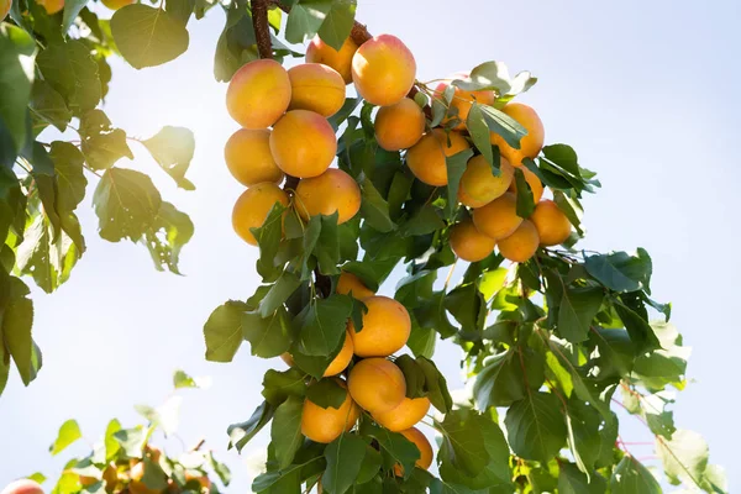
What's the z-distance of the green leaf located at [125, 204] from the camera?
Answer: 88.6 cm.
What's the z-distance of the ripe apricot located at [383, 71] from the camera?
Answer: 81.6 cm.
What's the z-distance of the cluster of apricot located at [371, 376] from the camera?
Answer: 77.6 cm.
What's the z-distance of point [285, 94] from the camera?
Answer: 78.0 cm.
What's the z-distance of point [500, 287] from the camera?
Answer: 104.6 cm.
